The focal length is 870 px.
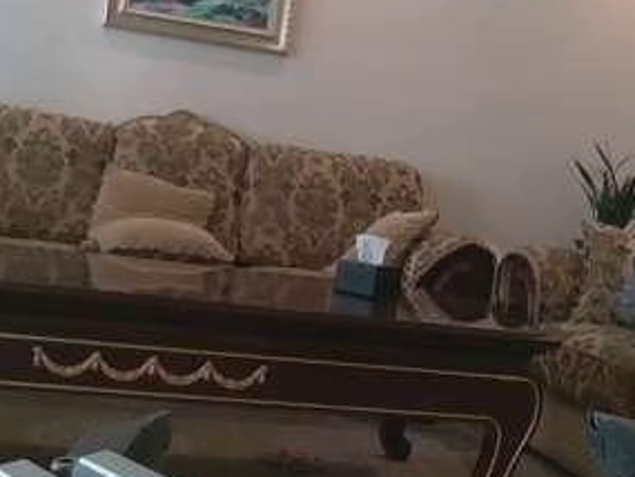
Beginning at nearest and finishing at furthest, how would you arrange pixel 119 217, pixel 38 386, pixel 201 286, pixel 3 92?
pixel 38 386, pixel 201 286, pixel 119 217, pixel 3 92

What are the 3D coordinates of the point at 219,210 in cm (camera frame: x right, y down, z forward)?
(-39.9, -11.5, 358.2)

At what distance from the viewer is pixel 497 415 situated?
1.90 metres

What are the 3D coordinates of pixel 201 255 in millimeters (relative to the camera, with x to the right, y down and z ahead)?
(-392, 55, 2973)

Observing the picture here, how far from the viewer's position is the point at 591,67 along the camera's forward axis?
13.777ft

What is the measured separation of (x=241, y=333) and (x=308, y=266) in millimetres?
1763

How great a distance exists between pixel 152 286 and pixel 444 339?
0.62m

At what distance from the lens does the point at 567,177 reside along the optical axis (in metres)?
4.20

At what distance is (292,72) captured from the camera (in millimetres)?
3931

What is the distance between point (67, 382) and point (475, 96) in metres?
2.84

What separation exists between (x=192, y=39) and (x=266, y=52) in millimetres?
328

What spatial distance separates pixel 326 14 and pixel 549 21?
1.09 m

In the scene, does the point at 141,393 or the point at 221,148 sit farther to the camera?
the point at 221,148

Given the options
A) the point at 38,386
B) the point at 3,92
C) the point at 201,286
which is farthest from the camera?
the point at 3,92

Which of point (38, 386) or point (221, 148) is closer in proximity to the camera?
point (38, 386)

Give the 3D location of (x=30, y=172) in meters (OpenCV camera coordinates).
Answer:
(-1.120, -0.258, 3.425)

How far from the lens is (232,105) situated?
153.14 inches

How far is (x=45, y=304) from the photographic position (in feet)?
5.49

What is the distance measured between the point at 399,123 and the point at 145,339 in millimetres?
2516

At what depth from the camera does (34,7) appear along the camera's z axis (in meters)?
3.71

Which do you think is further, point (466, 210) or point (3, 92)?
point (466, 210)

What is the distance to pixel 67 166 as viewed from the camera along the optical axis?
3.46 metres

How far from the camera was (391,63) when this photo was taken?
13.162 feet
